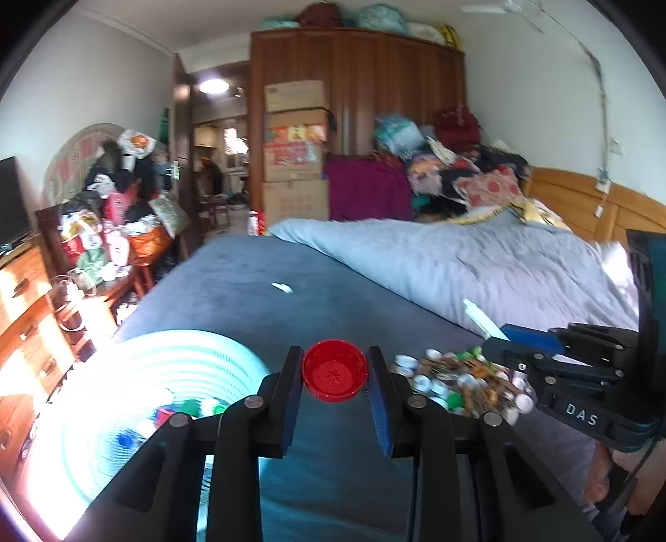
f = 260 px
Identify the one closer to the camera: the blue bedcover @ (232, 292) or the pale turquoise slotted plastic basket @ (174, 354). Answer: the pale turquoise slotted plastic basket
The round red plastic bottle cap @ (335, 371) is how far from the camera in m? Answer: 0.11 meters
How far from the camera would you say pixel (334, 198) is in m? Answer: 1.61 meters
